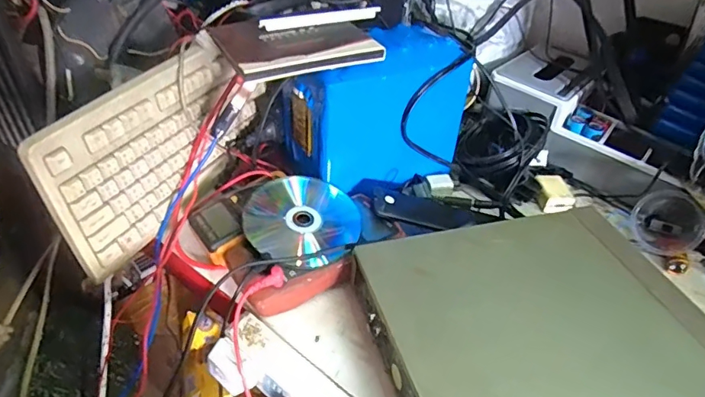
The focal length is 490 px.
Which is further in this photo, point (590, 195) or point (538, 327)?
point (590, 195)

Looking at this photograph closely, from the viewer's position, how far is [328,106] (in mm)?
479

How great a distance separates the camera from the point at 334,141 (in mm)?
506

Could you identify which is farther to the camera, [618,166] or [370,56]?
[618,166]

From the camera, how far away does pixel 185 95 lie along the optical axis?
501 mm

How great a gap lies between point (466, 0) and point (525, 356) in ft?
1.661

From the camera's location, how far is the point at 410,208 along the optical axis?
51.6cm

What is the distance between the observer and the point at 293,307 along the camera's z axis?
0.457 metres

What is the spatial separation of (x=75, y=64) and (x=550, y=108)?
56.5 cm

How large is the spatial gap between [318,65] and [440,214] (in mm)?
201

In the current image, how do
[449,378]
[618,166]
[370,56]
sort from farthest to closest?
[618,166] > [370,56] > [449,378]

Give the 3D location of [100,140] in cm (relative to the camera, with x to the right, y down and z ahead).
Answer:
(-22.0, -5.1, 42.9)

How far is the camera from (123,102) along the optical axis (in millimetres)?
444

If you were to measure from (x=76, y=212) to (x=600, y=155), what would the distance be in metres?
0.578

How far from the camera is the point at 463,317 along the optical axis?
403 mm

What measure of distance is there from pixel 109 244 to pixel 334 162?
23.2 centimetres

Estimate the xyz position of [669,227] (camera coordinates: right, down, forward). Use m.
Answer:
(0.364, 0.033, 0.564)

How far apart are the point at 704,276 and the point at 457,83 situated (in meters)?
0.333

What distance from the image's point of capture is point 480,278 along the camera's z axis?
43.2 centimetres

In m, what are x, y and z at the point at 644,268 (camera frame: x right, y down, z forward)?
(0.266, 0.064, 0.448)

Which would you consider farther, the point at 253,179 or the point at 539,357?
the point at 253,179

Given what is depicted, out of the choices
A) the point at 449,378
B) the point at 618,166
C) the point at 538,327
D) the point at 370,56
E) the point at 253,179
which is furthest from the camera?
the point at 618,166

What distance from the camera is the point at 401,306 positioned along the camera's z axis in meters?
0.407
